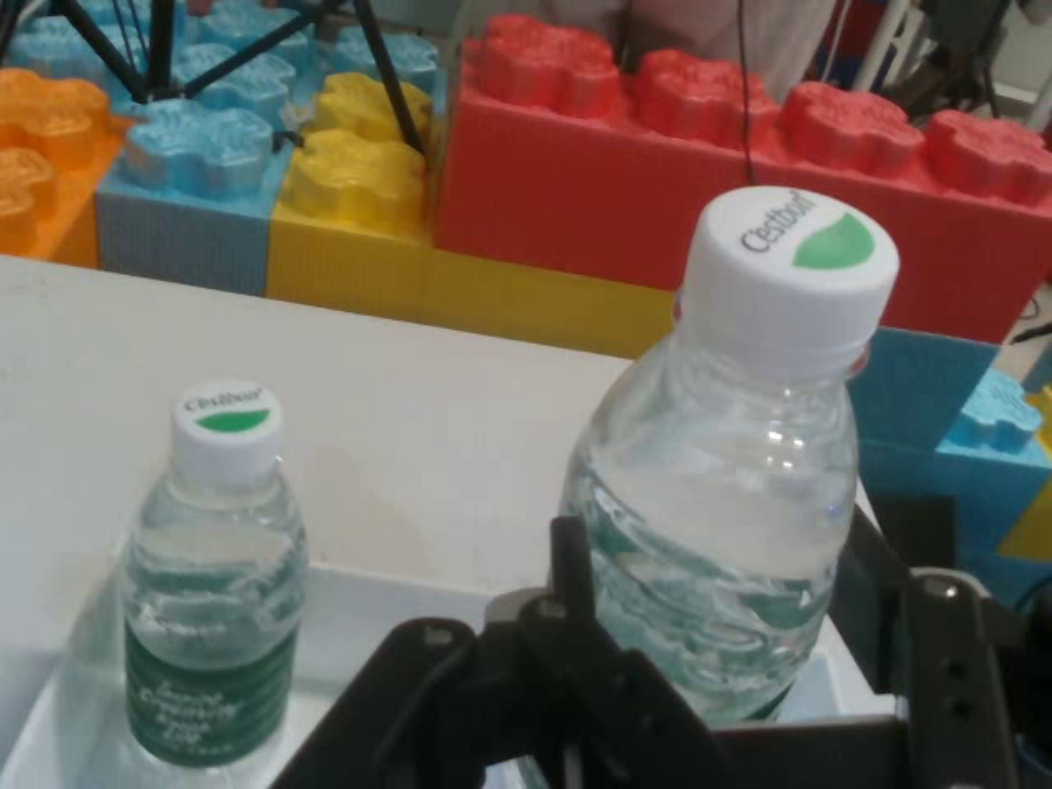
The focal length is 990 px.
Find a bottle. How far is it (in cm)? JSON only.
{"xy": [214, 579], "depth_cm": 31.8}
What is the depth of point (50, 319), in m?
0.603
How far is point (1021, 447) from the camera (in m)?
1.175
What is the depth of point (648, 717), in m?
0.104
